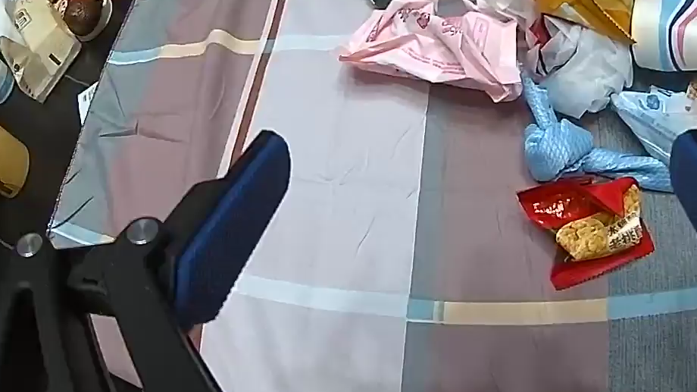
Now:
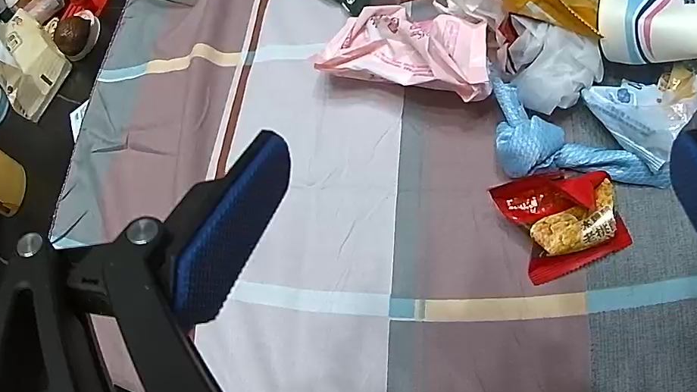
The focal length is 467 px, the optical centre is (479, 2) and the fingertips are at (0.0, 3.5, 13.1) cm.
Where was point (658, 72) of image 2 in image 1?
[687, 80]
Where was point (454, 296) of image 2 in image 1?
[475, 299]
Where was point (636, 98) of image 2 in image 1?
[665, 105]
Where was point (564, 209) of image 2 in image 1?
[590, 214]
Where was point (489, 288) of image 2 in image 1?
[510, 291]
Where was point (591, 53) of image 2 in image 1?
[623, 58]
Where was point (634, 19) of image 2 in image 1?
[667, 25]
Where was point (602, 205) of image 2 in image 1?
[629, 211]
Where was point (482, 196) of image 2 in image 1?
[506, 198]
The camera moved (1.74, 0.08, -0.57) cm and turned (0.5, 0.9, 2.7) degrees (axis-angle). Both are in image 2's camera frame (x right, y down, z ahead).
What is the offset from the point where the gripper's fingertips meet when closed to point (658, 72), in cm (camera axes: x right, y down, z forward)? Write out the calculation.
Same point in image 1: (687, 80)
Lens distortion: too large to triangulate
Depth: about 31.9 cm
Right of the camera: about 13.1 cm
Down from the camera: about 5.1 cm
Offset = (right, down, depth) - fingertips = (13.1, 5.1, 31.9) - (0.0, 3.5, 13.1) = (13.1, 1.6, 18.8) cm
Would the fingertips close on that exact spot? no
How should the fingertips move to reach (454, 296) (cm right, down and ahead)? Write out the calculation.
Same point in image 1: (475, 299)
Lens distortion: too large to triangulate
Depth: about 25.0 cm
Right of the camera: about -1.5 cm
Down from the camera: about 18.5 cm
Offset = (right, down, depth) - fingertips = (-1.5, 18.5, 25.0) - (0.0, 3.5, 13.1) = (-1.5, 15.0, 11.9) cm
Would the fingertips close on that exact spot? no
